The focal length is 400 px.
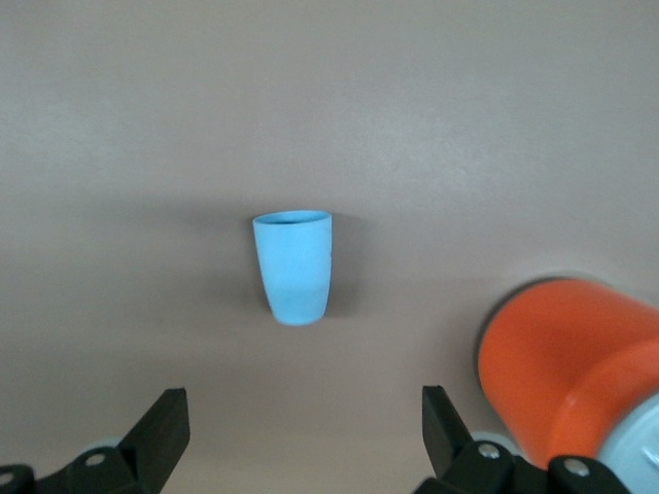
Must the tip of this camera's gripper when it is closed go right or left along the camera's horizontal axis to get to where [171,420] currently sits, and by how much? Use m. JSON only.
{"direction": "left", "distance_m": 0.044}

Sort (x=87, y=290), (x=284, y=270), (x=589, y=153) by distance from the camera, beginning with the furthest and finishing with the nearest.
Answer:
1. (x=87, y=290)
2. (x=589, y=153)
3. (x=284, y=270)

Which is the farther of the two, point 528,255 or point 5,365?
point 5,365

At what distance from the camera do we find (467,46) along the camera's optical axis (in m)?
0.389

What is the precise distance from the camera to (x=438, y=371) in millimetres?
447

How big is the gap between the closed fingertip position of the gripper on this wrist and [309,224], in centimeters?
21.9

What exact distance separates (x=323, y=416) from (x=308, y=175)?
277 mm

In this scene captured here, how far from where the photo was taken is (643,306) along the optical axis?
335 millimetres

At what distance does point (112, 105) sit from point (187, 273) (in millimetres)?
193

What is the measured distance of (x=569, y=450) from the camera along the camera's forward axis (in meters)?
0.265

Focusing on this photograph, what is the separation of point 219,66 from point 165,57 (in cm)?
5.7

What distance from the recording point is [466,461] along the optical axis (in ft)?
0.331

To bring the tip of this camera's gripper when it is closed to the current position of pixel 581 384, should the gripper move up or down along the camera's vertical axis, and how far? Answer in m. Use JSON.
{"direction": "down", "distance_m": 0.035}

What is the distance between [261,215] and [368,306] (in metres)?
0.152

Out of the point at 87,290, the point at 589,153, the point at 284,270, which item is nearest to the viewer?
the point at 284,270

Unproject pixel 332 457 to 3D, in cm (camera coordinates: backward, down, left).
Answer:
(-47.2, 24.9, 0.0)

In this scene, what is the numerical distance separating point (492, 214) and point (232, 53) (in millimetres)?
314

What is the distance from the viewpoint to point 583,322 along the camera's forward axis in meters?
0.321

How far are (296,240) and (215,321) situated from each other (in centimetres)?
15.7

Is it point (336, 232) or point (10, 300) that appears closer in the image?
point (336, 232)

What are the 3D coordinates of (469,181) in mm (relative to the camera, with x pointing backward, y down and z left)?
(-411, -69, -141)

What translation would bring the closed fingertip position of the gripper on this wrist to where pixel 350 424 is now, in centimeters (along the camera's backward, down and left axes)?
(-30.0, 14.6, -3.2)

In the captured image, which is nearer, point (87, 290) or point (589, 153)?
point (589, 153)

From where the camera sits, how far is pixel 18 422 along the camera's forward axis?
0.482 metres

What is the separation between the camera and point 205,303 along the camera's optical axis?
446mm

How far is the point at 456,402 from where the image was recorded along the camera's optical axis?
1.487 feet

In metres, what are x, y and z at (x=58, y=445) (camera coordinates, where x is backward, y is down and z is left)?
(-0.486, 0.242, 0.337)
